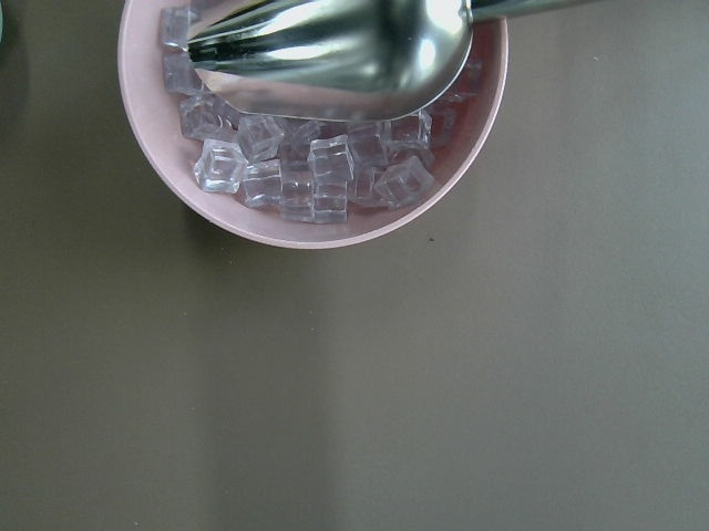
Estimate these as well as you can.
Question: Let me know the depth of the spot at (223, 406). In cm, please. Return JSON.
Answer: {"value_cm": 36.5}

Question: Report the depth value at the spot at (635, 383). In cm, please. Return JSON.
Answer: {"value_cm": 34.8}

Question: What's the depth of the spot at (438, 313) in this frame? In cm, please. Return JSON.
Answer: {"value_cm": 35.4}

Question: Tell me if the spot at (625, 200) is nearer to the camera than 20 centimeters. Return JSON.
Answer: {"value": false}

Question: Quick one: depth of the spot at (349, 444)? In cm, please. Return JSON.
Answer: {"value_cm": 36.1}

